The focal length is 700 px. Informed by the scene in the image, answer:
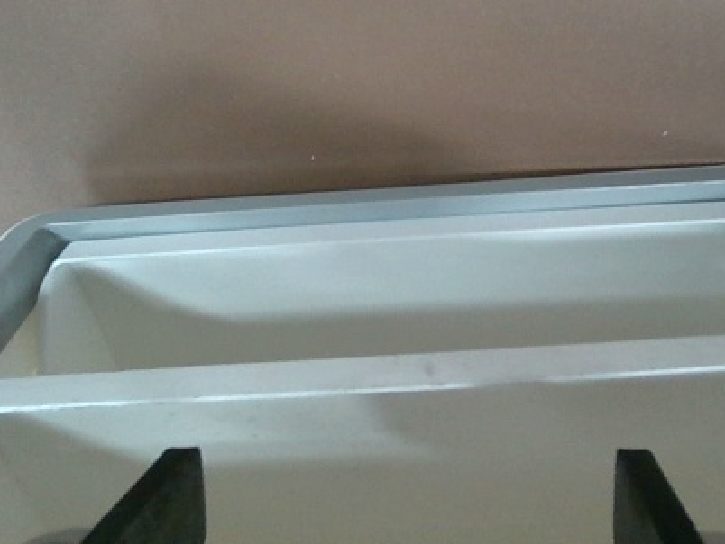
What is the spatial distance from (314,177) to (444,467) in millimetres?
114

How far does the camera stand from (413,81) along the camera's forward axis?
0.230 meters

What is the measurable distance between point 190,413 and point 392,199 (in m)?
0.095

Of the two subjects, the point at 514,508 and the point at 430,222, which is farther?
the point at 430,222

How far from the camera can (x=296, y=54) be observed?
0.229 m

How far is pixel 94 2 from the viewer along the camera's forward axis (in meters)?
0.227

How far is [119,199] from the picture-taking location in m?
0.274

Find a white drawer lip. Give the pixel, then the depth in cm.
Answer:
[410, 379], 18.4 cm

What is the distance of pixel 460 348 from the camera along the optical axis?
270 mm

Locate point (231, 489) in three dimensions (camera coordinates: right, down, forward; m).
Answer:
(-0.036, 0.061, 0.209)

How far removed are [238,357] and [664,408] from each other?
0.527 ft

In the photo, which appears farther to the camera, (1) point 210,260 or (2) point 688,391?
(1) point 210,260

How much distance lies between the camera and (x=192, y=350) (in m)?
0.277

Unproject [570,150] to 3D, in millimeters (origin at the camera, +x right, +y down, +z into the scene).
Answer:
(73, -43, 238)

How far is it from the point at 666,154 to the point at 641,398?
0.326ft

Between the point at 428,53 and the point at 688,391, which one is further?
the point at 428,53

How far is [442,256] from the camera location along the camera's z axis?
24.3cm

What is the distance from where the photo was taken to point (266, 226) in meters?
0.250
